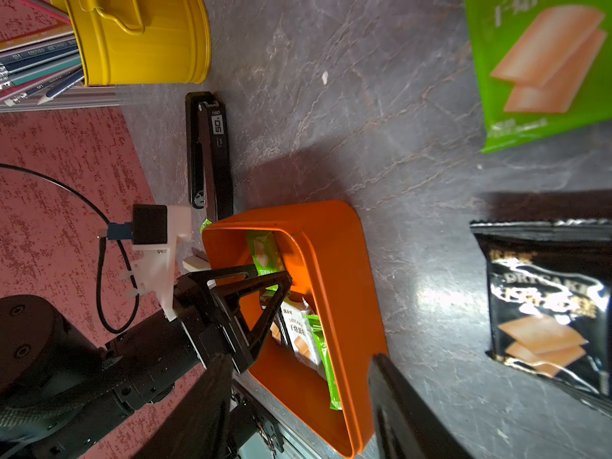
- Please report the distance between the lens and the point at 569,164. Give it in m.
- 0.110 m
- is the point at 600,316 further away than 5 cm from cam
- Yep
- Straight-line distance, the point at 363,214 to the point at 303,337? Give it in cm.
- 15.8 cm
